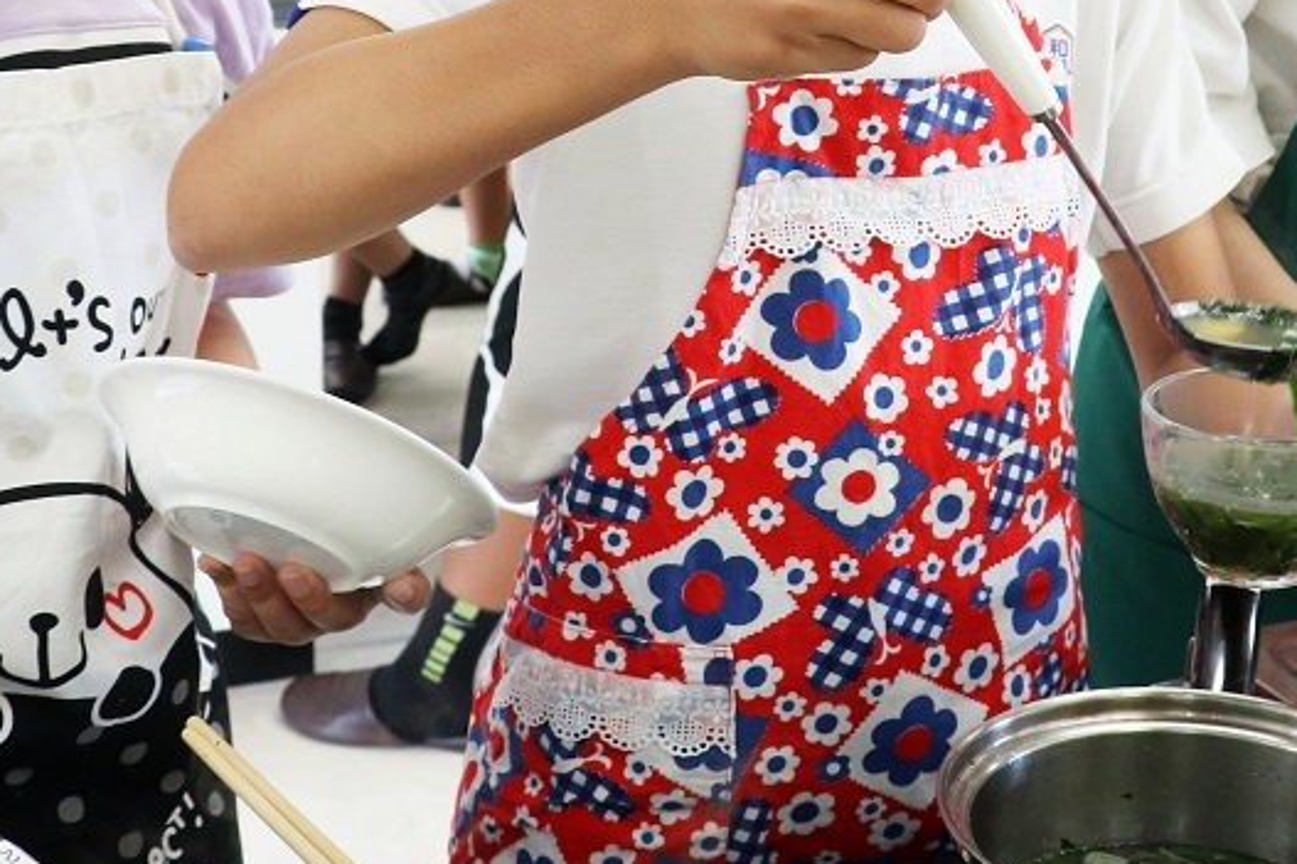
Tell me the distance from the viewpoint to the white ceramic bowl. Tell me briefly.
The white ceramic bowl sits about 118.9cm away.
